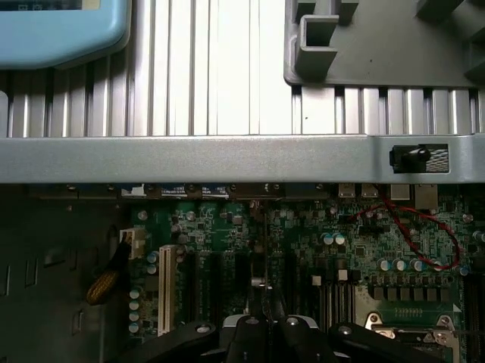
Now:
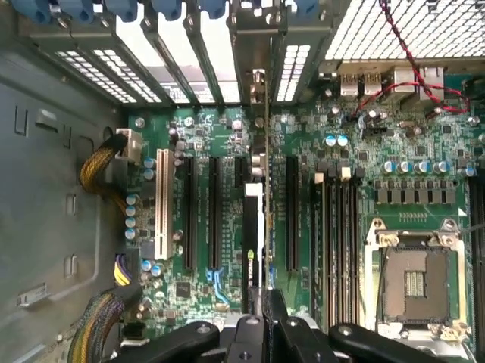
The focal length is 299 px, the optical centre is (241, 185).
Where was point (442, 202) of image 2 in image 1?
[436, 299]
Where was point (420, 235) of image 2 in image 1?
[415, 333]
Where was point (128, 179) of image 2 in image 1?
[131, 270]
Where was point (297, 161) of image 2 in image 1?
[296, 257]
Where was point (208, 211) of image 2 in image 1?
[210, 303]
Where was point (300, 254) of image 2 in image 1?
hidden
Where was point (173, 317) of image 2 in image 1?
out of view
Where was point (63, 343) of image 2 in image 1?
out of view
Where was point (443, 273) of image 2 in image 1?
out of view
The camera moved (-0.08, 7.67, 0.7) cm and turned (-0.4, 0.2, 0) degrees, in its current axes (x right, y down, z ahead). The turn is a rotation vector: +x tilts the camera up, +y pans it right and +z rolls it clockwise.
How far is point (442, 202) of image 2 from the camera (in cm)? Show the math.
Same point in image 1: (436, 299)
Lens distortion: small
Corrected for the turn = (436, 299) rotated by (0.4, -0.2, 0) degrees = (434, 296)
Disparity in y = 296 - 202 = 94 px
Pixels from centre = 296 - 185 = 111 px
Depth = (focal length * move down - pixels from centre * move ahead) / disparity = (299 * 7.67 - 111 * 0.7) / 94 = (2293.33 - 77.7) / 94 = 2215.63 / 94 = 23.6 cm
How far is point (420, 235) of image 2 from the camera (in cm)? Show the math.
Same point in image 1: (415, 333)
Lens distortion: small
Corrected for the turn = (415, 333) rotated by (0.4, -0.2, 0) degrees = (413, 330)
Disparity in y = 330 - 235 = 95 px
Pixels from centre = 330 - 185 = 145 px
Depth = (focal length * move down - pixels from centre * move ahead) / disparity = (299 * 7.67 - 145 * 0.7) / 95 = (2293.33 - 101.5) / 95 = 2191.83 / 95 = 23.1 cm
